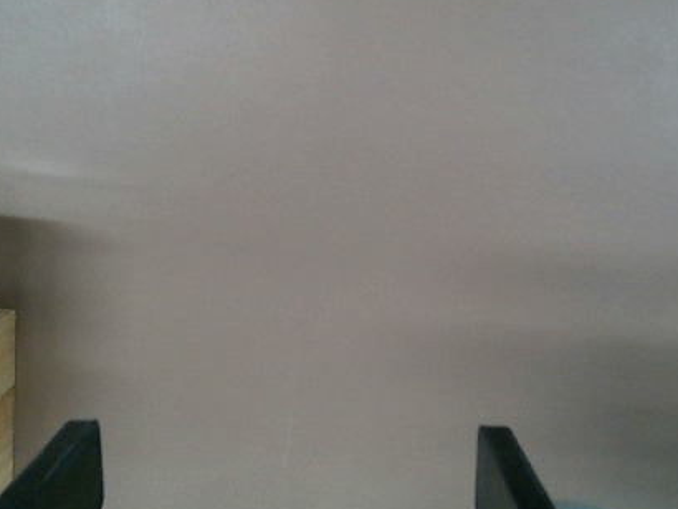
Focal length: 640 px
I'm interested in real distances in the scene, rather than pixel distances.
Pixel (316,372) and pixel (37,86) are 35.8cm apart.
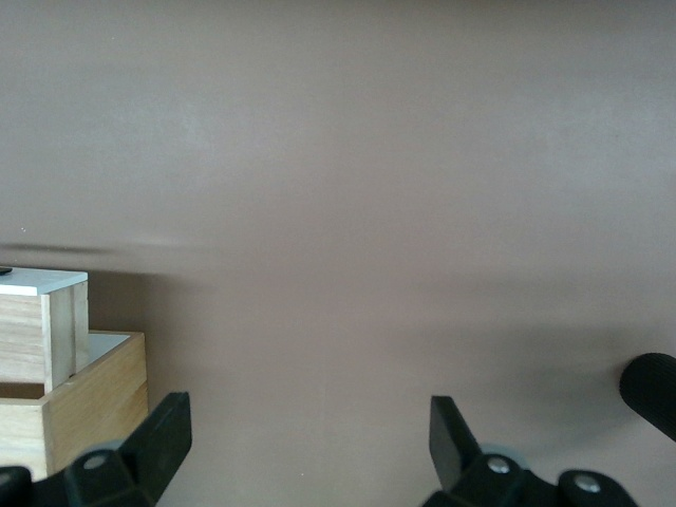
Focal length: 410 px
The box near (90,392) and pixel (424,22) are 60.9cm apart.
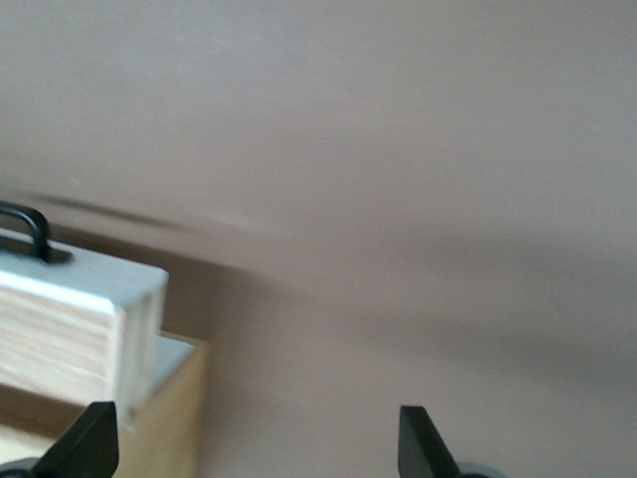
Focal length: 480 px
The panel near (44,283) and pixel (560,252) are 41.8cm apart.
